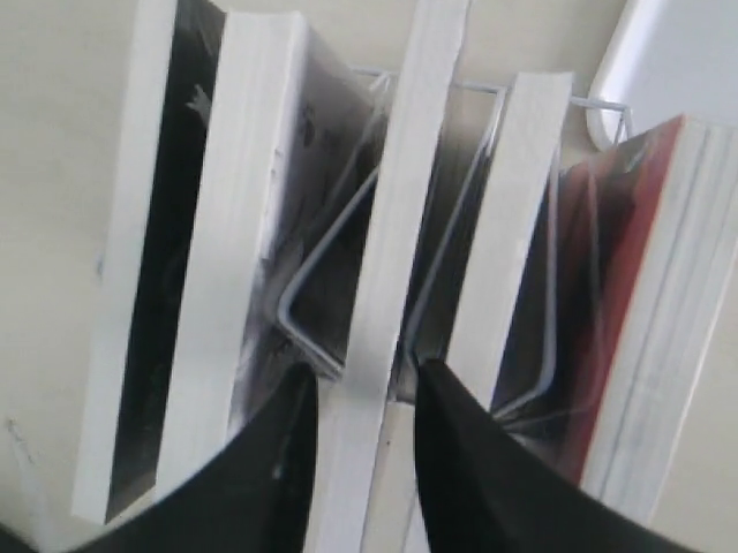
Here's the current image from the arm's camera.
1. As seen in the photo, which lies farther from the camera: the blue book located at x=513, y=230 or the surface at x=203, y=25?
The surface at x=203, y=25.
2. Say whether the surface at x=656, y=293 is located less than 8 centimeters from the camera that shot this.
No.
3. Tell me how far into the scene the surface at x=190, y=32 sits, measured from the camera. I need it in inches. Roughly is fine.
6 inches.
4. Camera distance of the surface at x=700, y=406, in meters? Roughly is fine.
0.32 meters.
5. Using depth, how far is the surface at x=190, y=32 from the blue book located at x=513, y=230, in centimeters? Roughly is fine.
9 centimeters.
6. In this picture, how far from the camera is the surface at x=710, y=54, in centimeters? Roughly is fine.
30 centimeters.
